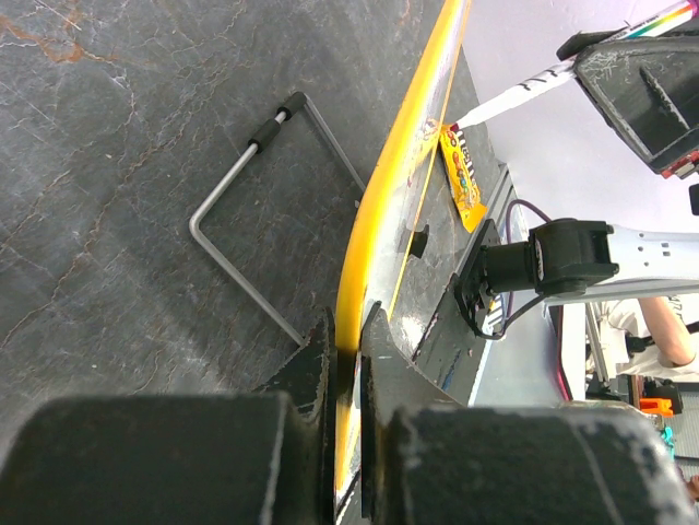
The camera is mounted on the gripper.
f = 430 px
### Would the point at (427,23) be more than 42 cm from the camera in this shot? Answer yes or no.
yes

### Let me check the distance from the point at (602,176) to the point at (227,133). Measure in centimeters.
71.7 cm

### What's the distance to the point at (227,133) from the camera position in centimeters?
25.0 cm

